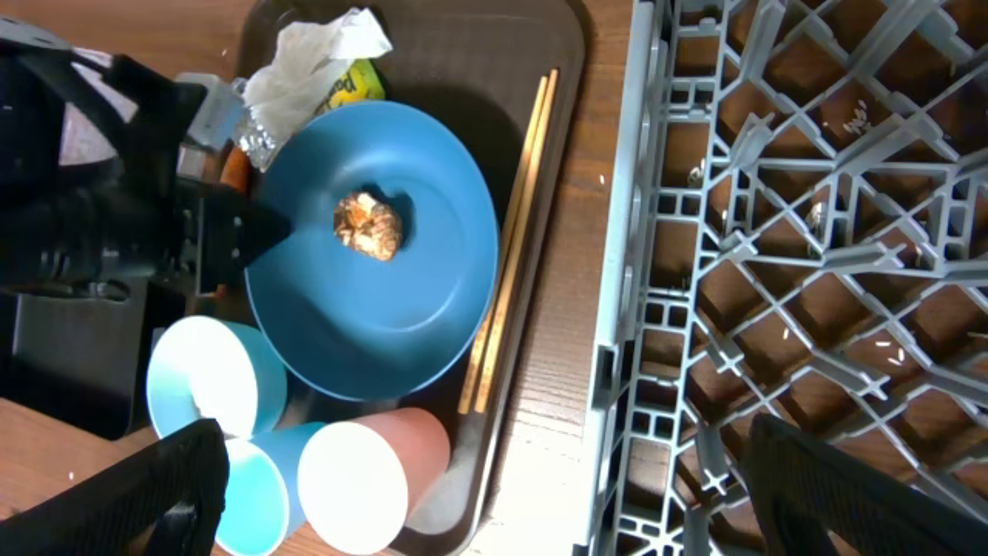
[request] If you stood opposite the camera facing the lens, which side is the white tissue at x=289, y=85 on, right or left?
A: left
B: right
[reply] B
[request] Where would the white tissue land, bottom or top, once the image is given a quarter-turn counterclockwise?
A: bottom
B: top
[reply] A
